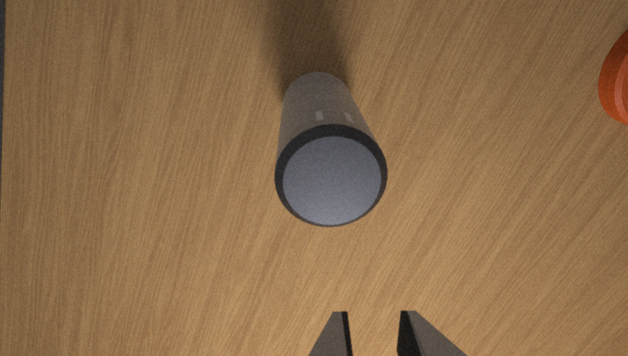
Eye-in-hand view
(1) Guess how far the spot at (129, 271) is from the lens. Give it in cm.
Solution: about 35.6 cm
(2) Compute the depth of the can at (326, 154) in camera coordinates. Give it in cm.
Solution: about 16.8 cm
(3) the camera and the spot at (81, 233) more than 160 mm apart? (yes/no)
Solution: yes
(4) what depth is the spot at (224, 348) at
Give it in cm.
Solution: about 40.4 cm
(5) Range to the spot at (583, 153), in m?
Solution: about 0.323 m
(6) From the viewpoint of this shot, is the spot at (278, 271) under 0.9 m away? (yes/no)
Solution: yes
